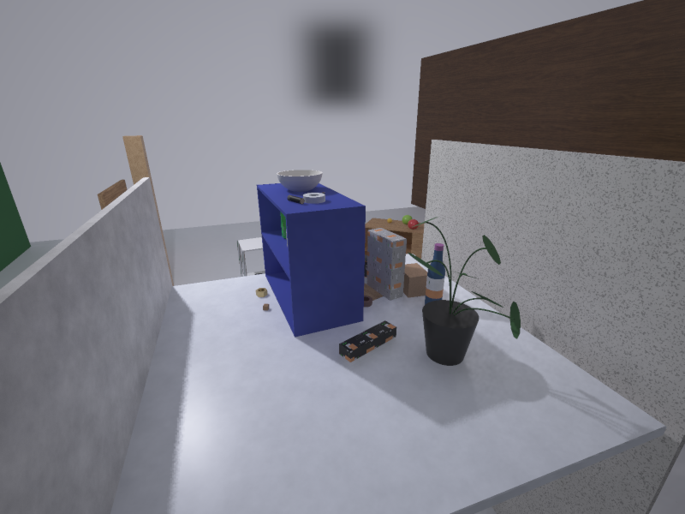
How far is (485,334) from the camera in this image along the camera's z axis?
3.520 ft

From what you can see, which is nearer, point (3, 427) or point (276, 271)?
point (3, 427)

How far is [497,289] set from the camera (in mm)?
1274

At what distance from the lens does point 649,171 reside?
774 millimetres

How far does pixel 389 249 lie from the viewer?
3.983 feet

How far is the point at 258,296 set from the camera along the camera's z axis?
130.5 centimetres

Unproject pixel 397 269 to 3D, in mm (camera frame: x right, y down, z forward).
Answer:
(200, 45, 1240)

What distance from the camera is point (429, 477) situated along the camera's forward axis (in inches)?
25.43

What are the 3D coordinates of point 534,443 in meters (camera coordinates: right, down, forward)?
(0.400, 0.387, 0.713)

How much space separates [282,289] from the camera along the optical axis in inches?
52.98

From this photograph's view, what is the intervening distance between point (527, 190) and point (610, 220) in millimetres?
272

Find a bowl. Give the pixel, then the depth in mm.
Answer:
(300, 182), 1151 mm

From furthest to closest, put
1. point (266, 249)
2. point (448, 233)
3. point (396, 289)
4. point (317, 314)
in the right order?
1. point (448, 233)
2. point (266, 249)
3. point (396, 289)
4. point (317, 314)

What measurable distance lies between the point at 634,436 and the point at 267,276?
122.4 cm

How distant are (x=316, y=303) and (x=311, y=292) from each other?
44 mm

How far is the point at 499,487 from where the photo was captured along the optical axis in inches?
24.75

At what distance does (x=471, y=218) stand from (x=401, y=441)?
3.044 feet

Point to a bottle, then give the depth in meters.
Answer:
(435, 279), 1.179 meters

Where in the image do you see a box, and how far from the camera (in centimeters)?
(414, 280), 127.3 centimeters

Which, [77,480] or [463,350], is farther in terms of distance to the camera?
[463,350]
